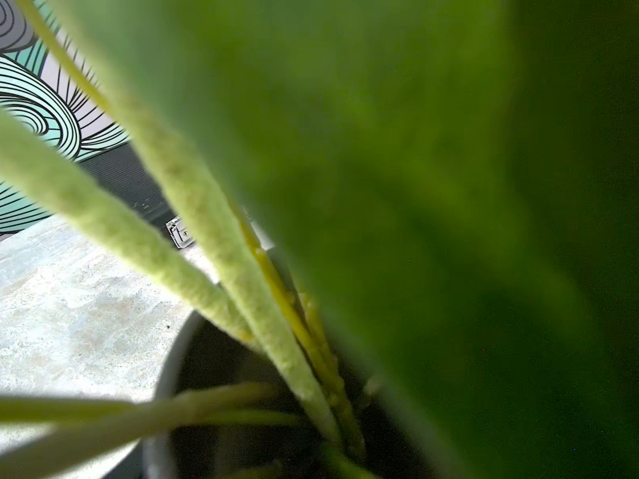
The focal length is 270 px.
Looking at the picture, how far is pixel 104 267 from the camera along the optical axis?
0.351 meters

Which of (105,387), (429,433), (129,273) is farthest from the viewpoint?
(129,273)

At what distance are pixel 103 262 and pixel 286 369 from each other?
1.316ft

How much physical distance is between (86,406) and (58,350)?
1.073 ft

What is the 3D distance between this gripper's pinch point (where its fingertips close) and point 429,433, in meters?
0.038

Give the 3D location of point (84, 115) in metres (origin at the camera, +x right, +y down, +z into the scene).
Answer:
(-0.401, -0.198, 0.475)

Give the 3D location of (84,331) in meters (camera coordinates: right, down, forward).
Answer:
(-0.244, 0.089, 0.291)

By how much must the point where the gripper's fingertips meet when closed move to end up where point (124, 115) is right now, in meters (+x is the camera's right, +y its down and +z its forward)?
(-0.035, -0.068, -0.053)

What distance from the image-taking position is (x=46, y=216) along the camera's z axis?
426 mm

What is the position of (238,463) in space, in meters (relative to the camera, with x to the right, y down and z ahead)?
(-0.019, 0.048, 0.064)

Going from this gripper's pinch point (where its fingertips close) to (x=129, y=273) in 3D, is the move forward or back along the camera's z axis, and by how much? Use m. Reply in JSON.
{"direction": "forward", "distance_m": 0.249}

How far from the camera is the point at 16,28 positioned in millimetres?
382

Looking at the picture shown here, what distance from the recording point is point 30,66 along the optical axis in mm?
406

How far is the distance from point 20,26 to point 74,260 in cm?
31.5

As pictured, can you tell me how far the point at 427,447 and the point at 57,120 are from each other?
634mm

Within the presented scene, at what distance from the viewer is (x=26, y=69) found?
15.92 inches

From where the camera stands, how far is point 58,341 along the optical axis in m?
0.283

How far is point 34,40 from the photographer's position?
40.1 cm

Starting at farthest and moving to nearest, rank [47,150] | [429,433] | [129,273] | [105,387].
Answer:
[129,273] → [105,387] → [429,433] → [47,150]

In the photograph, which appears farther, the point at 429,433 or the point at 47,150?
the point at 429,433

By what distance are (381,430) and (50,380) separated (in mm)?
329

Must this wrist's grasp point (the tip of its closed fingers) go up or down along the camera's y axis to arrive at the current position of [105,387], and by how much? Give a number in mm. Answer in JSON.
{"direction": "down", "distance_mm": 76}

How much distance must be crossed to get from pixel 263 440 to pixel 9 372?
13.42 inches

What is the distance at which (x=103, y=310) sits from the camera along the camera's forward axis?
0.308 meters

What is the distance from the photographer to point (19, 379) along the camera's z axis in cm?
25.9

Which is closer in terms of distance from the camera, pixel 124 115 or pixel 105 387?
pixel 124 115
